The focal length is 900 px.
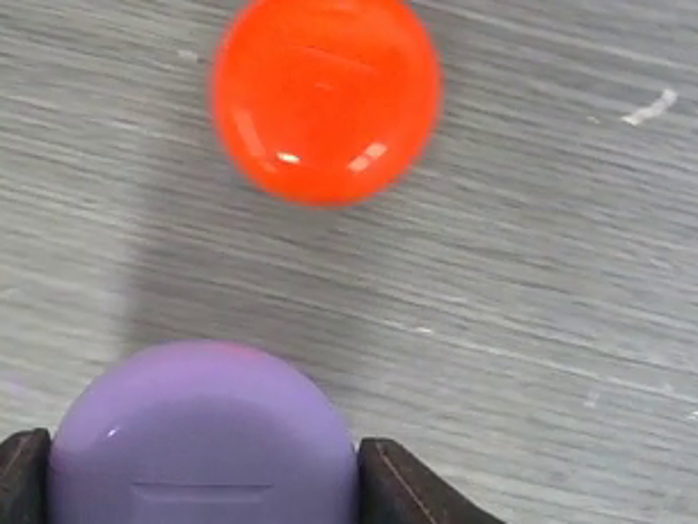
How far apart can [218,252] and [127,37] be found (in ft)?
0.179

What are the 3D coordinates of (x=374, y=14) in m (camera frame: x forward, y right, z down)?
(0.195, 0.005, -0.051)

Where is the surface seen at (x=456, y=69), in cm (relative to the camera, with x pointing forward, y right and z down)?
(21.7, 2.4, -4.4)

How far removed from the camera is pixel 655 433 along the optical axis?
0.735ft

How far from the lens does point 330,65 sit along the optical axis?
0.194 metres

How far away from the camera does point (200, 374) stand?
0.129 meters

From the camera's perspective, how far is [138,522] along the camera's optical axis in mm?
124

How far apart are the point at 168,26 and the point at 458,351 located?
103 mm

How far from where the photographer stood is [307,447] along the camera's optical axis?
129mm

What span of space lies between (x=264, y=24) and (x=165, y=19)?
3.1cm

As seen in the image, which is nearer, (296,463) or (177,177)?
(296,463)

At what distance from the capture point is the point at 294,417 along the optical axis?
0.129 metres

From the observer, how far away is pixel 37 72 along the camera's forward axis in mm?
210

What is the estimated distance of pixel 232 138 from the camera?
7.79 inches

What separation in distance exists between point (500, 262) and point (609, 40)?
0.055 meters

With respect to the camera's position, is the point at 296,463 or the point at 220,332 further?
the point at 220,332

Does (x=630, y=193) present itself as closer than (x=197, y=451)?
No

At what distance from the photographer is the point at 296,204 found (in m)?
0.216

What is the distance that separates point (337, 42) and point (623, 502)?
5.06 inches

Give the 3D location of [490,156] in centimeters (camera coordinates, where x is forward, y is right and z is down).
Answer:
(21.9, 3.2, -2.4)

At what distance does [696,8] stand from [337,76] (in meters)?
0.086
